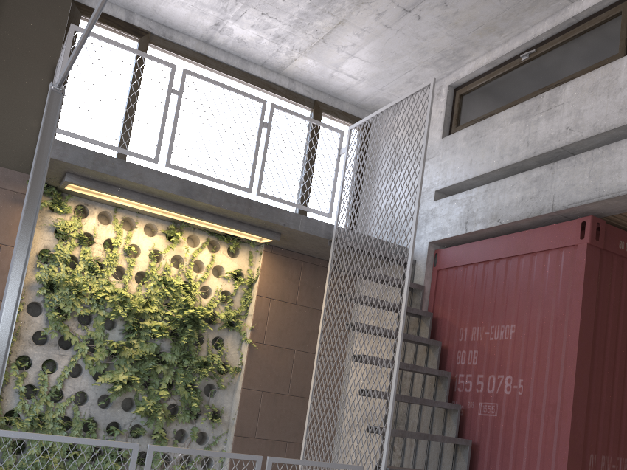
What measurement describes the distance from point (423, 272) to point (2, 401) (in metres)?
4.20

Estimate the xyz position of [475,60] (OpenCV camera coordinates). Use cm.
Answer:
(165, -176, 686)

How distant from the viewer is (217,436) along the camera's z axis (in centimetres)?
666

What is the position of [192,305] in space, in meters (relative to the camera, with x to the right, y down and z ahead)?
(-1.25, 0.73, 6.70)

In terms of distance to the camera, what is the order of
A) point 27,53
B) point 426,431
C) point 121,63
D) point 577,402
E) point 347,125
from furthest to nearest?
point 347,125
point 121,63
point 27,53
point 426,431
point 577,402

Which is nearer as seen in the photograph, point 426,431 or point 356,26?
point 426,431

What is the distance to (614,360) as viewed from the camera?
5.05m

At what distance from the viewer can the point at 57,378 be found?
6018 mm

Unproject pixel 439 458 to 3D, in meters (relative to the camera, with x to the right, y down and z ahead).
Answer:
(1.14, 2.02, 5.66)

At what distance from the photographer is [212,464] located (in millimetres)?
6630

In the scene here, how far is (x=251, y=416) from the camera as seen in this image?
6691 millimetres

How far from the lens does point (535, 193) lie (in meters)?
5.56

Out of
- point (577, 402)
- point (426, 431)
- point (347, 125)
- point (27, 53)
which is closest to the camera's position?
point (577, 402)

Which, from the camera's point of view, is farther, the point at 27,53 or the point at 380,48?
the point at 380,48

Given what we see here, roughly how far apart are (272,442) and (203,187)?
281 cm

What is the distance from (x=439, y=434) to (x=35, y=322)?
12.8ft

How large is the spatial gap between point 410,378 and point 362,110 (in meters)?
3.54

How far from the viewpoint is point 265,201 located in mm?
7432

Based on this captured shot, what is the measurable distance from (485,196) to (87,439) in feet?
13.3

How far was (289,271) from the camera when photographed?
7199 mm

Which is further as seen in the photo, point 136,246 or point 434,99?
point 434,99

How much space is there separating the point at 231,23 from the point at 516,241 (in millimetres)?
3630

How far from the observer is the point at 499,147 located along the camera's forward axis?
614 centimetres
